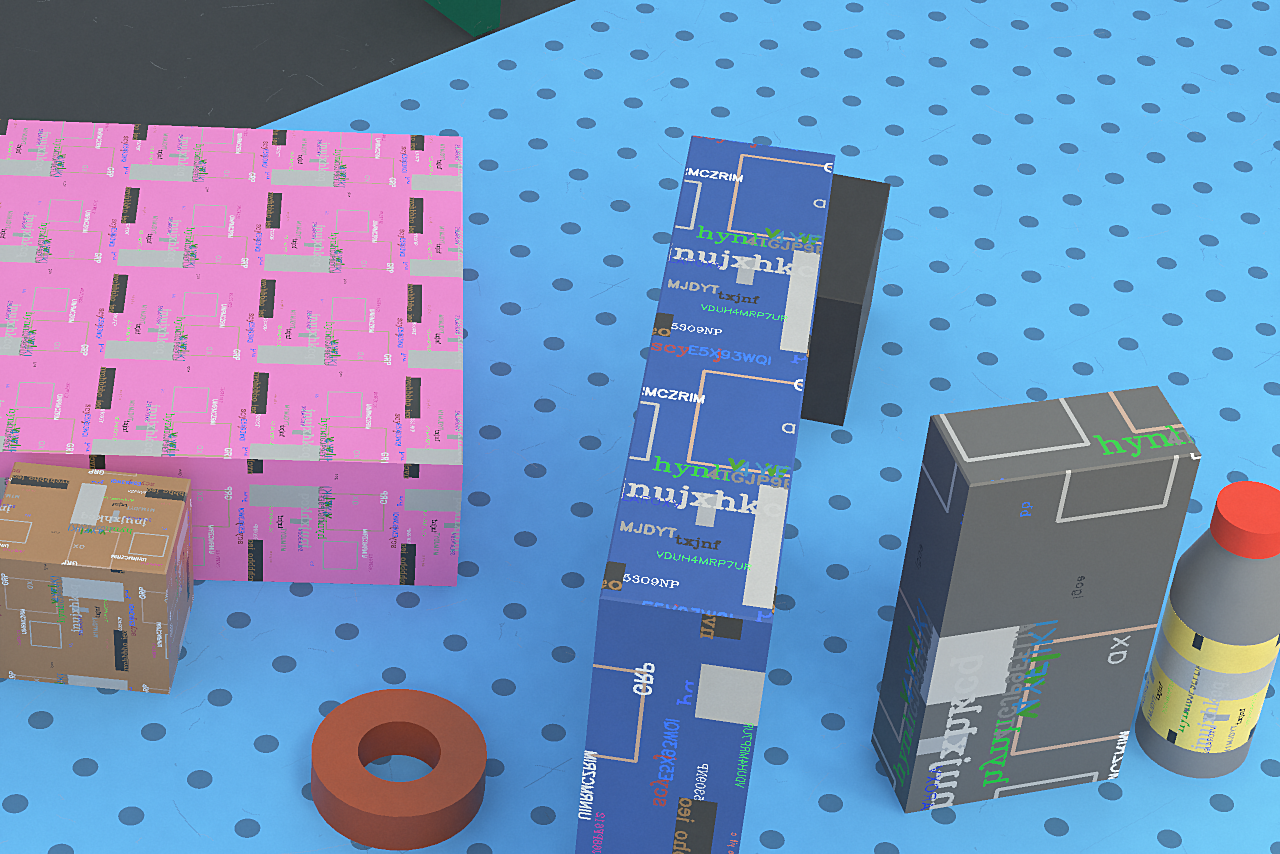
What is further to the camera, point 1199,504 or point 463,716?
point 1199,504

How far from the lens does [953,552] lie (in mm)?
1112

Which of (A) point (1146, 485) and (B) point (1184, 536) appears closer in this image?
(A) point (1146, 485)

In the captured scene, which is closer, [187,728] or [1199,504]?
[187,728]

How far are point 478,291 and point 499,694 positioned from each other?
0.860ft

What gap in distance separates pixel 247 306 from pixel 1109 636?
0.392m

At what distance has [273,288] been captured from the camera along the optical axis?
1.310m

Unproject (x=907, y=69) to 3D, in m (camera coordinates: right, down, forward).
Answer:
(0.140, -0.187, 1.601)

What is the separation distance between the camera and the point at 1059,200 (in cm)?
152.3

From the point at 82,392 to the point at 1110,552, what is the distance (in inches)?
16.60

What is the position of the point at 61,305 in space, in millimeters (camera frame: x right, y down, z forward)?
(-243, -51, 1290)

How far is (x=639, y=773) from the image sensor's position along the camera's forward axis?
104.1cm

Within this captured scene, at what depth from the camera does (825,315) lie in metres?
1.339

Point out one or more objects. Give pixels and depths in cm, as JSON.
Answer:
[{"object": "bottle", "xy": [1216, 640], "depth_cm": 118.0}]

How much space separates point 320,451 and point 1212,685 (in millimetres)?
365

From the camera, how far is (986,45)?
1.625 metres

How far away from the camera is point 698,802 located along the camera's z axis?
1.046 m

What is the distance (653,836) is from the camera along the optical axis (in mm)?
1060
